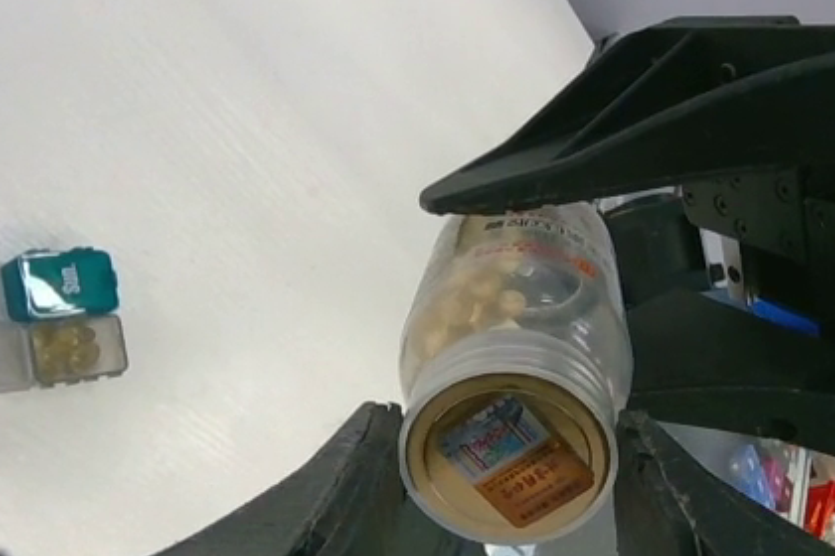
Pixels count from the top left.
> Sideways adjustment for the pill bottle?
2 millimeters to the right
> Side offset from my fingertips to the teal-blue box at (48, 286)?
196 millimeters to the left
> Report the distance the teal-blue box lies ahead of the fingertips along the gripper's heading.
About 140 millimeters
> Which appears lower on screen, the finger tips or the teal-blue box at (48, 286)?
The finger tips
